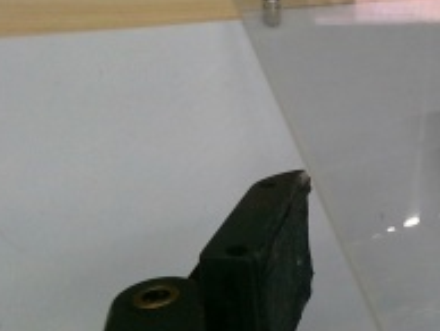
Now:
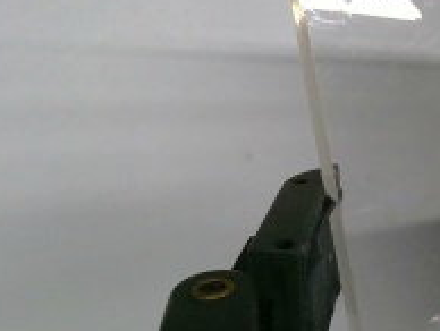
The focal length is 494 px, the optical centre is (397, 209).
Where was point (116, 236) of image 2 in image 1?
hidden
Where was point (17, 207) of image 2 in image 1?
hidden
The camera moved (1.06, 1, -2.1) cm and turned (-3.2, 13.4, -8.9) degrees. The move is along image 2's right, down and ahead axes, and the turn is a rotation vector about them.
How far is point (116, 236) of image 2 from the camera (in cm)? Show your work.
Same point in image 1: hidden, so can't triangulate
Depth ≈ 16.0 cm
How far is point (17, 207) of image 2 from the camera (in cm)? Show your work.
Same point in image 1: hidden, so can't triangulate
Depth ≈ 14.9 cm
